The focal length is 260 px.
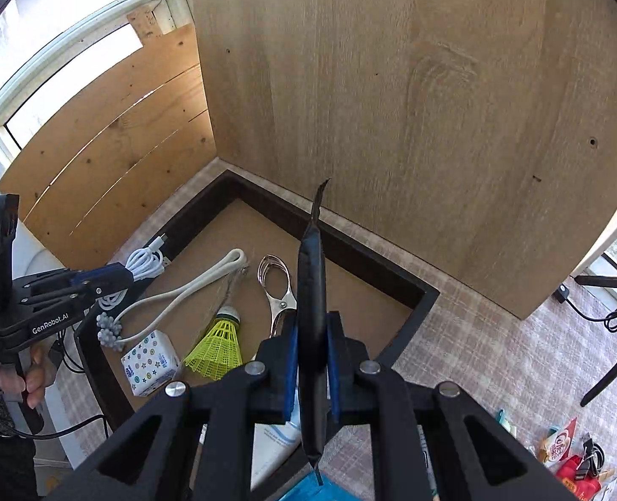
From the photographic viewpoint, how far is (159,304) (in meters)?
0.307

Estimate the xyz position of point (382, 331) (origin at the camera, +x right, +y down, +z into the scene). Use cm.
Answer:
(7.6, 8.4, 25.2)

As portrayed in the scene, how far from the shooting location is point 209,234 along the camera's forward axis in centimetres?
36.0

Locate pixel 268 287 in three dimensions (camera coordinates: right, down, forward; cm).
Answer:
(-4.6, 4.4, 30.1)

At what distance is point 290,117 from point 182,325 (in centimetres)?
28.7

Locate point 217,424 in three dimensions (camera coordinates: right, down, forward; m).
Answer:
(-0.023, 0.044, 0.052)

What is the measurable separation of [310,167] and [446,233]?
0.592ft

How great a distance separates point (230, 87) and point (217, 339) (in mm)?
335

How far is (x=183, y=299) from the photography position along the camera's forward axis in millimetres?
307

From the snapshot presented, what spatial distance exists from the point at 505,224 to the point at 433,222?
7.7 centimetres

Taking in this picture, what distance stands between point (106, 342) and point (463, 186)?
17.29 inches

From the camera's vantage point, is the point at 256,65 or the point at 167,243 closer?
the point at 256,65

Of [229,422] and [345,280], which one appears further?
[345,280]

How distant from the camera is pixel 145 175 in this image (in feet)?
1.256

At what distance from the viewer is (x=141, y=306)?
1.015 feet

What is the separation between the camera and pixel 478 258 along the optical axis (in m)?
0.228

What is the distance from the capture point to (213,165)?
0.456 m

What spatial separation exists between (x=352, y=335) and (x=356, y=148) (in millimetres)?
194

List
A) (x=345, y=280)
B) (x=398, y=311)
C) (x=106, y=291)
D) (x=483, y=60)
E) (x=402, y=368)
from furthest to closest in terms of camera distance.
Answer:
1. (x=345, y=280)
2. (x=398, y=311)
3. (x=402, y=368)
4. (x=106, y=291)
5. (x=483, y=60)

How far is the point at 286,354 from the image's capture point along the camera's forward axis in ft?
0.290

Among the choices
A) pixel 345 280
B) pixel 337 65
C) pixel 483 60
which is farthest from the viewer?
pixel 345 280

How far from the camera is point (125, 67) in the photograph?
0.272 metres

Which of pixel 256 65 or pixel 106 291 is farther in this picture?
pixel 256 65
